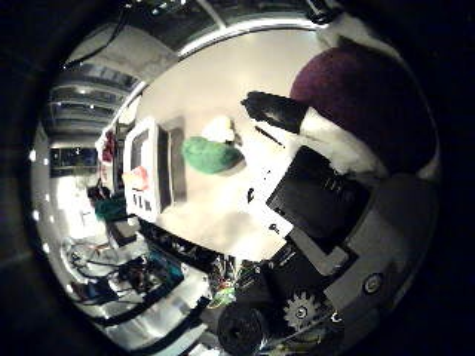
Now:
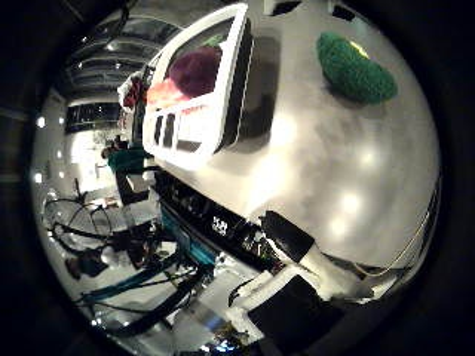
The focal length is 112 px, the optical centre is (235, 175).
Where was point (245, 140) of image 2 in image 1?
[178, 199]
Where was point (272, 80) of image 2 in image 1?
[182, 163]
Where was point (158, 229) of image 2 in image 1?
[148, 261]
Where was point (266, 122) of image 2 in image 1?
[183, 189]
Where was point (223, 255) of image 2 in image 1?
[184, 266]
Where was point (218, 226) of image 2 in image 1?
[180, 249]
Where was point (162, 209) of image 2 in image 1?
[148, 246]
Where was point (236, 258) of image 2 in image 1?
[190, 265]
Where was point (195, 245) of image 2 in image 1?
[171, 265]
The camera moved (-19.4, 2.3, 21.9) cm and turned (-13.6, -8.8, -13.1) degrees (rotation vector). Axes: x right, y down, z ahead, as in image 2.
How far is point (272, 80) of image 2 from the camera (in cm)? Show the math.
Match in image 1: (182, 163)
Lens distortion: too large to triangulate
Depth: about 18.5 cm
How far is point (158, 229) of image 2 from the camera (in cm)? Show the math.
Match in image 1: (148, 261)
Lens distortion: too large to triangulate
Depth: about 45.8 cm
